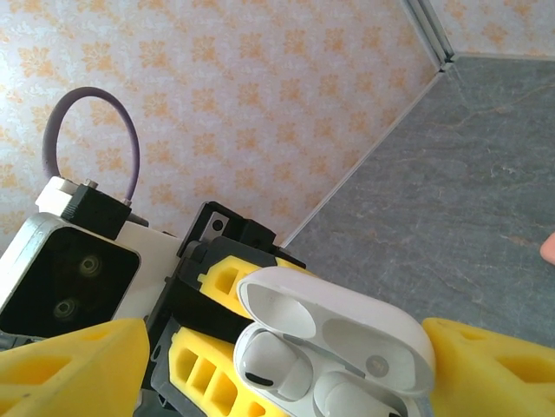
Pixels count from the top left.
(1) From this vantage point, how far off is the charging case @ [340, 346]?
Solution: 3.5 inches
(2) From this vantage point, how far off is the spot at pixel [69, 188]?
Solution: 6.0 inches
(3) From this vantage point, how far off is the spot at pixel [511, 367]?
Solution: 2.7 inches
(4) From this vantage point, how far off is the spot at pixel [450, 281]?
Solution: 19.6 inches
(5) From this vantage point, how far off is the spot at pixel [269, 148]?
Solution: 31.0 inches
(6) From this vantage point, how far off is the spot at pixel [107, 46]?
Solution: 23.5 inches
